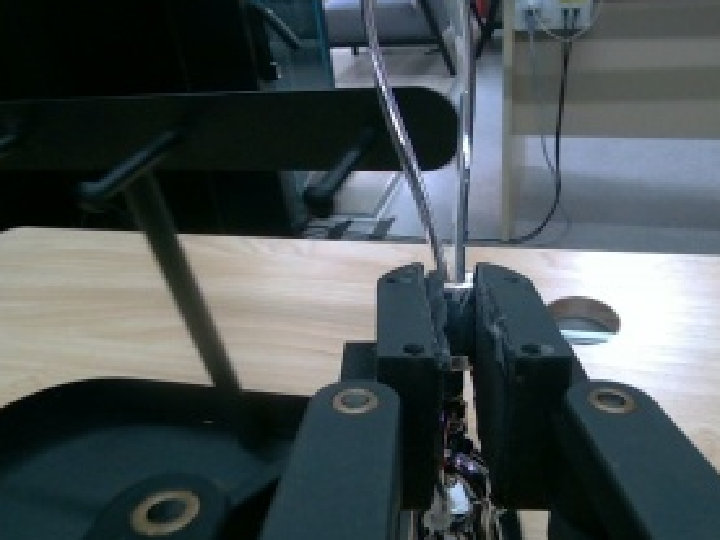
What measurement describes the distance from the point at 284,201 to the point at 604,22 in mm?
925

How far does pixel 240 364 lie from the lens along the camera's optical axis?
1.202 ft

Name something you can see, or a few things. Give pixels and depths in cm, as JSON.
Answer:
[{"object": "hook rack", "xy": [154, 128], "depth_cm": 17.7}]

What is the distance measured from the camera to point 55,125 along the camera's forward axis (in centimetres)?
19.0

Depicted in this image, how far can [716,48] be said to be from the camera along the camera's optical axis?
1.131 m

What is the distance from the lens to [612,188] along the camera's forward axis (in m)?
1.785

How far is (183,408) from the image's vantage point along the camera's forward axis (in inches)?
12.47

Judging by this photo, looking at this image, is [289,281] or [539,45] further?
[539,45]

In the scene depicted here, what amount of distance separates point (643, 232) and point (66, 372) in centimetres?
155.0

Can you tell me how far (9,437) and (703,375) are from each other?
386mm

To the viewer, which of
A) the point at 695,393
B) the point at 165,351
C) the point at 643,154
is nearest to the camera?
the point at 695,393

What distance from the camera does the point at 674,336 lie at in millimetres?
331

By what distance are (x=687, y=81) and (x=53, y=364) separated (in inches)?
51.50

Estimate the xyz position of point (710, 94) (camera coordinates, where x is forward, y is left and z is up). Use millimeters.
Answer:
(1186, -771, 387)

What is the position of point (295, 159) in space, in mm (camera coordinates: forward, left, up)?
(167, 18, 32)

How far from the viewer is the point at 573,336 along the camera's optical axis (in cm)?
34.5

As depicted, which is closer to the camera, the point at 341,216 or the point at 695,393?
the point at 695,393

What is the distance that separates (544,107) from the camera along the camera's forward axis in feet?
4.496
